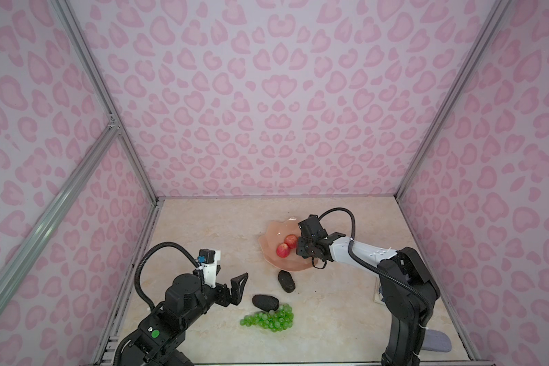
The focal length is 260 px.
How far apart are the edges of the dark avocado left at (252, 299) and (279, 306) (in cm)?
9.4
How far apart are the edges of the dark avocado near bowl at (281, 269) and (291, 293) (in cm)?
8.9
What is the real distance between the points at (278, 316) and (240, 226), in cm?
43.8
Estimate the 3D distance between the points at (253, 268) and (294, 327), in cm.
26.5
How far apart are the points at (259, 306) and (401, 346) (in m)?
0.427
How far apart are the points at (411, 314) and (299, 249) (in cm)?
43.7
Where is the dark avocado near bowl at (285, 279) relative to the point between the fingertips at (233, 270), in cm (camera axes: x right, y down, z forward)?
16.3, 6.7, 18.9
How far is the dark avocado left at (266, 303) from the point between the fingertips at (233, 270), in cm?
21.2
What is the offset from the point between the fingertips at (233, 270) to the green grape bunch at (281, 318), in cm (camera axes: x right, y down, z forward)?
14.2, 16.8, 8.7
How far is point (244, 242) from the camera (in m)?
1.077
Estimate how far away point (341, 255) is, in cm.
67.4
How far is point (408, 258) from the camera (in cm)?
53.0
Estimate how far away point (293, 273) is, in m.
0.963
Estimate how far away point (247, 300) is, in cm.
91.0
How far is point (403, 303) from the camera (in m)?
0.507
